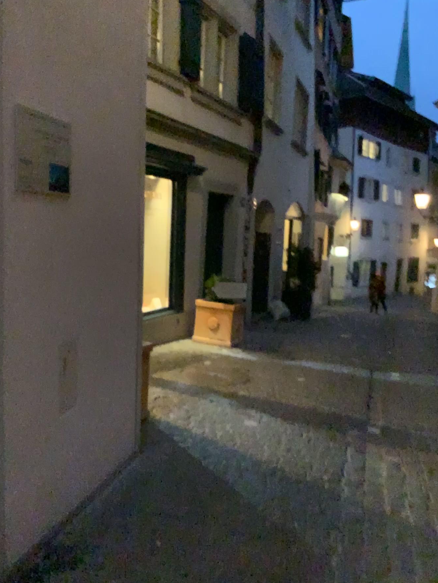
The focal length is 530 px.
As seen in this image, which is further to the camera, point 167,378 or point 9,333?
point 167,378

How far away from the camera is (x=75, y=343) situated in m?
2.34

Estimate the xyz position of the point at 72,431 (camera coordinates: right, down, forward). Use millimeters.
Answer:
(-649, 625, 2362)

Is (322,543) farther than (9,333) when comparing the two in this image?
Yes

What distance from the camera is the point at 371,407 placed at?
14.3 ft

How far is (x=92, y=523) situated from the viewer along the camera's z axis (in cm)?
233

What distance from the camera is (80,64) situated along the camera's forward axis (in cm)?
222

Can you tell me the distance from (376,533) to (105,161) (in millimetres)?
2155

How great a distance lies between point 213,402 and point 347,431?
3.38 feet

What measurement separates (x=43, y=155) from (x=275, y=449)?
2287mm

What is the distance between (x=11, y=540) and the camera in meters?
1.97

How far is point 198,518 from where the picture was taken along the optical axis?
8.06 feet

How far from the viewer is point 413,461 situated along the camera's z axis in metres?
3.32

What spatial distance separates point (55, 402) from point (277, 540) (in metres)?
1.13

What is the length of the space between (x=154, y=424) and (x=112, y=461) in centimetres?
82

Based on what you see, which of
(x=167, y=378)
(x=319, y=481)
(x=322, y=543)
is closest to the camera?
(x=322, y=543)

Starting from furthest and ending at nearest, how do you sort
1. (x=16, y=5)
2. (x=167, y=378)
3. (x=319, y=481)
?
1. (x=167, y=378)
2. (x=319, y=481)
3. (x=16, y=5)

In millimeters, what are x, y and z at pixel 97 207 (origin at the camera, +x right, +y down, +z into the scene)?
(-572, -395, 2485)

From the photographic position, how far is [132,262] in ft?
8.94

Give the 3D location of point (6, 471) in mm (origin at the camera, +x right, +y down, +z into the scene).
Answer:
(-759, 643, 1898)

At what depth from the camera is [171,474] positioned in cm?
289

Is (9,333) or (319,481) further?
(319,481)

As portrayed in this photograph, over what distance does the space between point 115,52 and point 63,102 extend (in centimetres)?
58
